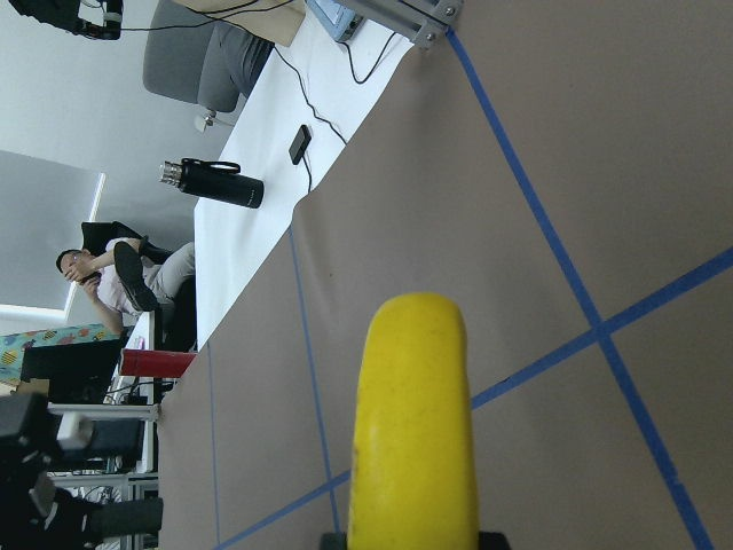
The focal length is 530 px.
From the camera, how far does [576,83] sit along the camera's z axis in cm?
41.8

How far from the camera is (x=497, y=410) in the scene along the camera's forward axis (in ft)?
1.438

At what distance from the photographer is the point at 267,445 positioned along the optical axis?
0.794m

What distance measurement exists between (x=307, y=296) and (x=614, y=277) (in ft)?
1.525

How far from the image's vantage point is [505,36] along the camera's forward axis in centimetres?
49.2

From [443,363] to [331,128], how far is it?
90.4 cm

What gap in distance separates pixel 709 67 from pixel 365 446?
342 mm

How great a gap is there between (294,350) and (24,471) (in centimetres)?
48.4

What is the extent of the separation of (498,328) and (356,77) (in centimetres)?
64.9

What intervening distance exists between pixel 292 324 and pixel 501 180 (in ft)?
1.368

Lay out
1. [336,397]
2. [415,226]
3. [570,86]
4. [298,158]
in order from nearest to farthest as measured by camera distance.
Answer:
[570,86], [415,226], [336,397], [298,158]

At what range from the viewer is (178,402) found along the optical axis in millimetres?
1226

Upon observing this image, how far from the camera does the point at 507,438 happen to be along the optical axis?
0.425 meters

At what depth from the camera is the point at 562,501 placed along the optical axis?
1.236 ft

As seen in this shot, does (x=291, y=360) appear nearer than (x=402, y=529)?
No

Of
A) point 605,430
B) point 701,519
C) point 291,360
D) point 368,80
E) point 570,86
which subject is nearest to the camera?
point 701,519

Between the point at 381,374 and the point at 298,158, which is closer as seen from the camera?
the point at 381,374

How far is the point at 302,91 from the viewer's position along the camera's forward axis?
3.731 feet

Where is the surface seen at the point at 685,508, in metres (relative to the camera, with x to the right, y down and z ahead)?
(0.188, 0.139, 0.310)

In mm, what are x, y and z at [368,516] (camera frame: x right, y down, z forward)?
(0, 58, 127)

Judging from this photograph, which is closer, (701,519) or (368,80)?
(701,519)

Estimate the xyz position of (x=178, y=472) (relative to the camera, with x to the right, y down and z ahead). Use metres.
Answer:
(-0.414, 0.438, 1.159)

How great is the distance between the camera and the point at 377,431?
5.45 inches
